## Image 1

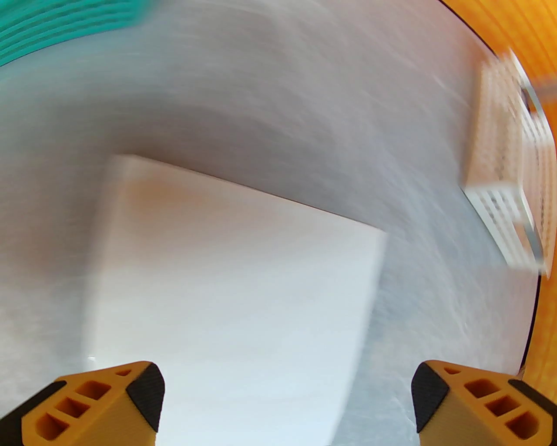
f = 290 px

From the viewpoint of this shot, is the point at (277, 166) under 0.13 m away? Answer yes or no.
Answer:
no
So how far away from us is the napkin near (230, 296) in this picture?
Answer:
roughly 0.177 m
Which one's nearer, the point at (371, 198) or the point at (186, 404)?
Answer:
the point at (186, 404)
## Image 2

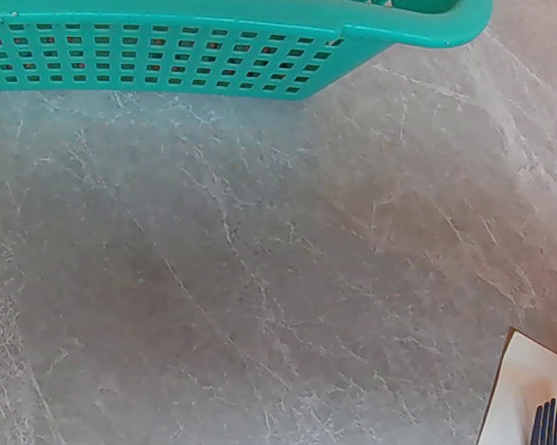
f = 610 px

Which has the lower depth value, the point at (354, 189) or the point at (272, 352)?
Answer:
the point at (272, 352)
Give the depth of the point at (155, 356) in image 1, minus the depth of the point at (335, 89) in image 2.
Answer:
-0.141 m
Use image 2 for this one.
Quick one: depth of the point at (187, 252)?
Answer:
roughly 0.249 m
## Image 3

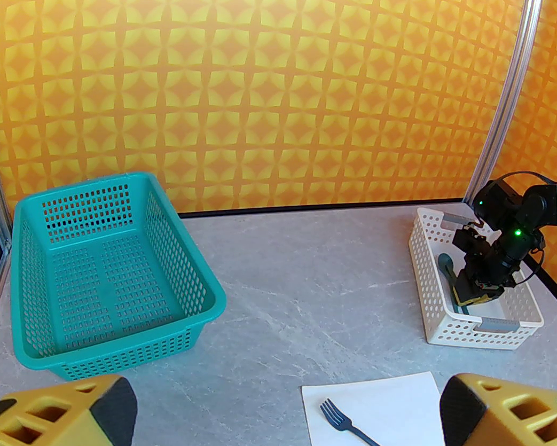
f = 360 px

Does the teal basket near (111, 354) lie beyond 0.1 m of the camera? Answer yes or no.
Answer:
yes
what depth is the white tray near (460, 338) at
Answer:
roughly 0.479 m
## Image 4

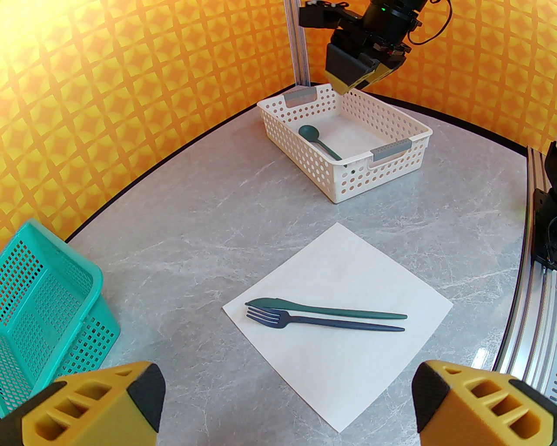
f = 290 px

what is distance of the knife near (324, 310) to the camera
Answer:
roughly 0.321 m
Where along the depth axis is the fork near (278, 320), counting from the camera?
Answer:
roughly 0.319 m
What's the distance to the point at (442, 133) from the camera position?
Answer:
roughly 0.555 m
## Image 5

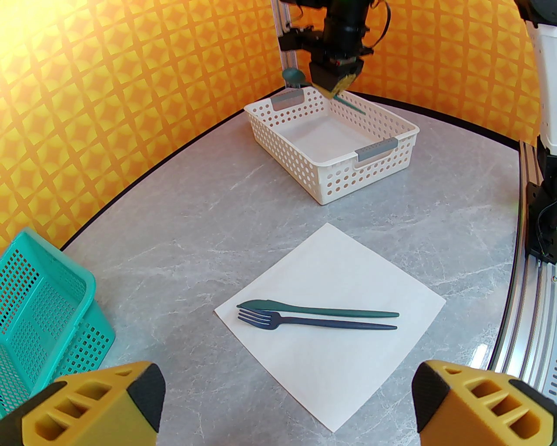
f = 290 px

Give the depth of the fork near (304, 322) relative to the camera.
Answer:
roughly 0.312 m
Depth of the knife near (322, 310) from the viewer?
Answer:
roughly 0.322 m
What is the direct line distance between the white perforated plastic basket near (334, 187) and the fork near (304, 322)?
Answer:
roughly 0.206 m
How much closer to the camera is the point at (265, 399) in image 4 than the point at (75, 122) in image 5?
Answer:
0.172 m
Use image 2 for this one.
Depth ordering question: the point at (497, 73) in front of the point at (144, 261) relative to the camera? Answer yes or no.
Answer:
no
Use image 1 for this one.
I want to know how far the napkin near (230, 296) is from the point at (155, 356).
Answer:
roughly 0.063 m
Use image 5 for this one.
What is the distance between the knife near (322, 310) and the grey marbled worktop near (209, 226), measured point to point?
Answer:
roughly 0.225 m
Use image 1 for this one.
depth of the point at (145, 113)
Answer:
roughly 0.154 m
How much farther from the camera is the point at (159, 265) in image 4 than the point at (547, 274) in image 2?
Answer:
0.111 m
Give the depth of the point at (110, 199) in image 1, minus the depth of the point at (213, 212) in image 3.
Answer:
-0.579 m
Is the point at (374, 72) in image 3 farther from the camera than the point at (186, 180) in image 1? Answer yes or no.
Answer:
yes
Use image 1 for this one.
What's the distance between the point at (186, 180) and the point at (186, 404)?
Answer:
roughly 0.147 m
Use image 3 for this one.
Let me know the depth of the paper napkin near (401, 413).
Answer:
roughly 0.399 m
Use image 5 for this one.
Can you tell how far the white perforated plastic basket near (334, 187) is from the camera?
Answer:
roughly 0.424 m
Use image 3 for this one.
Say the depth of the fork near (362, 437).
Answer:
roughly 0.366 m
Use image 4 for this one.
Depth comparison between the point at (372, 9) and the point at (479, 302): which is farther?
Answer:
the point at (479, 302)
